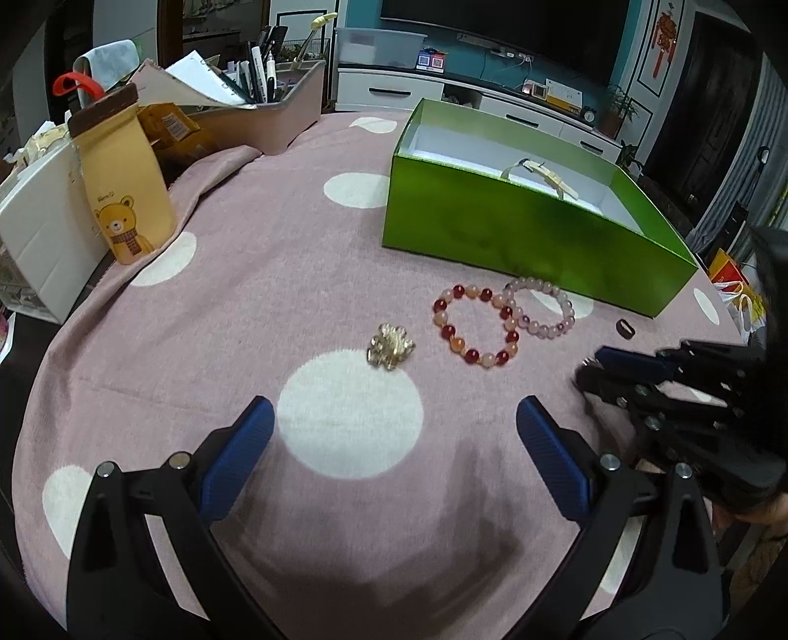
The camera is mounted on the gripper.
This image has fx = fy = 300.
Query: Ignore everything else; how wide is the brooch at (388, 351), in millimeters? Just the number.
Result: 22
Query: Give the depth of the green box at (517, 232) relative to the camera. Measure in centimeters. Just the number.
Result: 18.8
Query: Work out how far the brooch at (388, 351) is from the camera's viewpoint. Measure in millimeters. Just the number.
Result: 156
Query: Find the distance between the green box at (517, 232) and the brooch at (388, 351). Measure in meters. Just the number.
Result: 0.118
